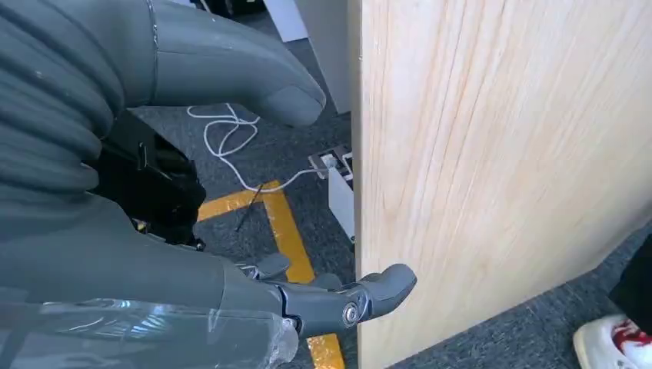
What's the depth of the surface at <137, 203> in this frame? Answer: approximately 15.2in
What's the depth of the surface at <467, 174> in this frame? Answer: approximately 11.2in
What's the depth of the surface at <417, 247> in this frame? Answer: approximately 13.3in
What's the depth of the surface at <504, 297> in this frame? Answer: approximately 23.6in
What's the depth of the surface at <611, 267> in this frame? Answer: approximately 28.4in
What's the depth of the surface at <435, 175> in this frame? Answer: approximately 10.5in
